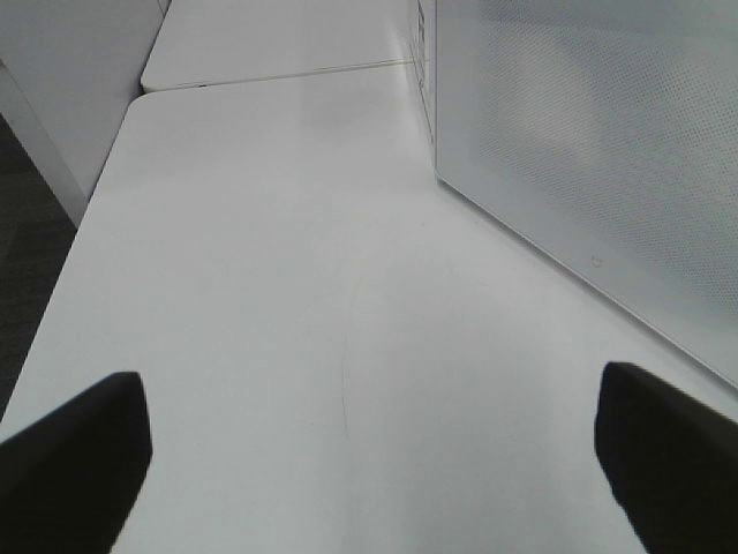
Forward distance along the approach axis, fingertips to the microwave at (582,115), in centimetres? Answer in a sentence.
The along-axis distance from the fingertips to the microwave at (582,115) works out to 26.8cm.

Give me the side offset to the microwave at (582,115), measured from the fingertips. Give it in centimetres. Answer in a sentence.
The off-center distance of the microwave at (582,115) from the gripper centerline is 14.2cm to the right.

